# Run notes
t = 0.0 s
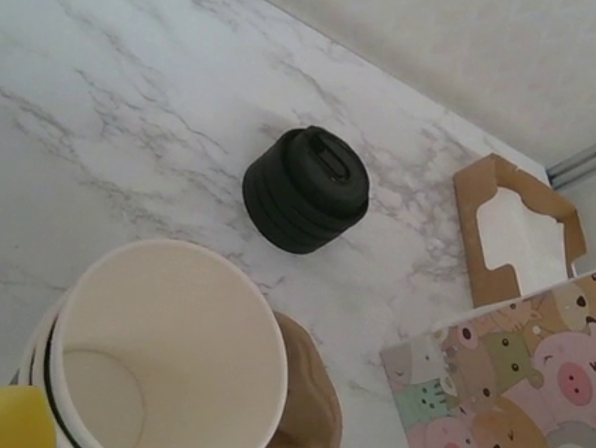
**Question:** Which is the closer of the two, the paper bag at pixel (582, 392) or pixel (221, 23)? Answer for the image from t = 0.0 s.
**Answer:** Closer: the paper bag at pixel (582, 392)

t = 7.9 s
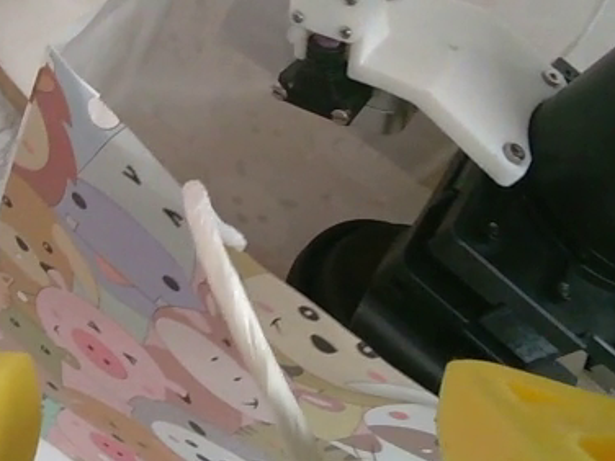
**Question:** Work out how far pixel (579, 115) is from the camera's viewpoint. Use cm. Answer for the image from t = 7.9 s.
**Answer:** It's roughly 16.3 centimeters from the lens.

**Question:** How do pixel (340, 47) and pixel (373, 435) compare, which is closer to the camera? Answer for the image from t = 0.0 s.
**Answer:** It's pixel (373, 435).

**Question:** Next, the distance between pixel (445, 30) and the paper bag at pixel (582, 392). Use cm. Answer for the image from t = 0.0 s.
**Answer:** Straight line: 46.2 centimeters.

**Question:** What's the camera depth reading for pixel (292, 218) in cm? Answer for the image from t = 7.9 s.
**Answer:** Approximately 32.9 centimeters.

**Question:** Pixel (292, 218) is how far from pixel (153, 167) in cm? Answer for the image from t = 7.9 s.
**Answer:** My estimate is 17.5 centimeters.

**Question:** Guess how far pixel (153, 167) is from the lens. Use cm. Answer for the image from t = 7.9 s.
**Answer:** I'd say 15.6 centimeters.

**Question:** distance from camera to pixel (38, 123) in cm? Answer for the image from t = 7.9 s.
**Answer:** About 16.6 centimeters.

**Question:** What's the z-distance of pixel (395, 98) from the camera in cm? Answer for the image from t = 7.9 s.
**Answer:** Maybe 18.4 centimeters.

